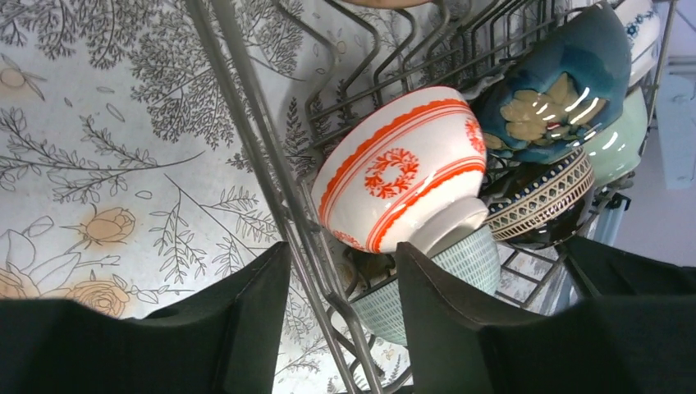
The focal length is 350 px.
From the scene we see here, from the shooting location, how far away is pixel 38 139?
139 mm

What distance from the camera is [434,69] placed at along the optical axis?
0.28m

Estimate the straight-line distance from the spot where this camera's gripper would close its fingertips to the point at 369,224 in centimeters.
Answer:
2.9

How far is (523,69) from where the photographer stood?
226 millimetres

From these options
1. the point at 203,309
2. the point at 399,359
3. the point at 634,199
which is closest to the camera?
the point at 203,309

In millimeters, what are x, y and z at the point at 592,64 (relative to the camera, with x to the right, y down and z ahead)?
(150, -84, 216)

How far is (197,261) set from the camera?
0.635ft

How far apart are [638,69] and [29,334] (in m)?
0.42

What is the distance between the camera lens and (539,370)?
44mm

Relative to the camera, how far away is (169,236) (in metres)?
0.18

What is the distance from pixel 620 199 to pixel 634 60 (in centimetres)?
35.9

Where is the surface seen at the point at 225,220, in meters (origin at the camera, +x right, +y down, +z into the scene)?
(-0.070, 0.011, 0.198)

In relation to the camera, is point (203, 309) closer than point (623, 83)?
Yes

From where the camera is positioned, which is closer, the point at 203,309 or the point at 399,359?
the point at 203,309

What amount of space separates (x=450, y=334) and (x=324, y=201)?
120 mm

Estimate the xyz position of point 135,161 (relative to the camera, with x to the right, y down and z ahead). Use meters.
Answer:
(-0.099, -0.018, 0.162)

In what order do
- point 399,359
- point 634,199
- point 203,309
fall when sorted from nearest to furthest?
1. point 203,309
2. point 399,359
3. point 634,199

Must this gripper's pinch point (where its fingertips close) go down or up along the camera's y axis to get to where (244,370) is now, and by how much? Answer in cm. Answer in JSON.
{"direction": "down", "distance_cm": 1.9}

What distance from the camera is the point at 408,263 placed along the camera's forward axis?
11.7 cm

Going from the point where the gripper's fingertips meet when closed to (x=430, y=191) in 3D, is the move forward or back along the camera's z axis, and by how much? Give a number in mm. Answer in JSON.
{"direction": "forward", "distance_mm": 20}

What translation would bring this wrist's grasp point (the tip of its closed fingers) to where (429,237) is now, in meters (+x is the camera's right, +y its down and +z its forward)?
(0.042, 0.000, 0.029)

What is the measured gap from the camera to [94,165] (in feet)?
0.50

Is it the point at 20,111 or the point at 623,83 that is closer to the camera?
the point at 20,111

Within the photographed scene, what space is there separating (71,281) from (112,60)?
0.327 ft

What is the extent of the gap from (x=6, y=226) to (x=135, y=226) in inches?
1.75

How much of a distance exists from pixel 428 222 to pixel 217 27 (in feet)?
0.46

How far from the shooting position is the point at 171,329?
0.154 ft
